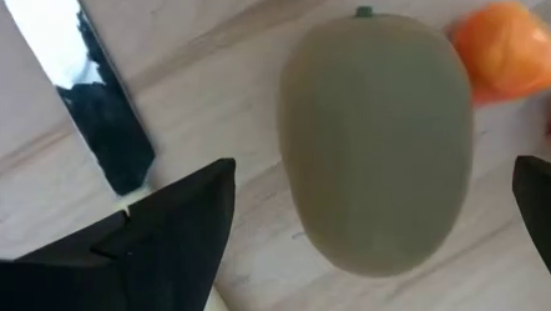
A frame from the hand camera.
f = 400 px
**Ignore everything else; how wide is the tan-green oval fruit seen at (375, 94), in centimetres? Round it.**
Around 5 cm

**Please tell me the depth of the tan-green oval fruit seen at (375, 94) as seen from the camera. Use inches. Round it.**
Around 4 in

